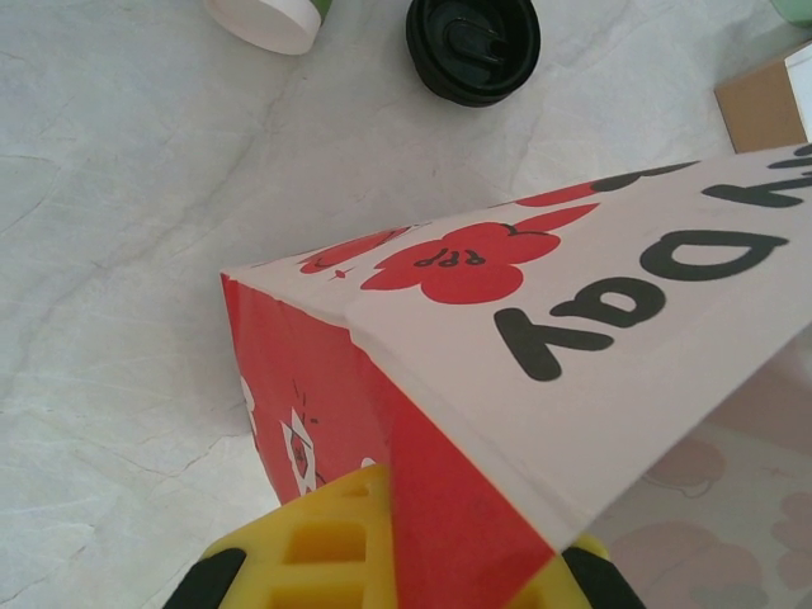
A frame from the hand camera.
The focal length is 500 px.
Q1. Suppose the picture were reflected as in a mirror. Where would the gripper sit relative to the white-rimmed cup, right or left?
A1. left

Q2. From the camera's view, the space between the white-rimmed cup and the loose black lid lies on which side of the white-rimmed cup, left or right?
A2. right

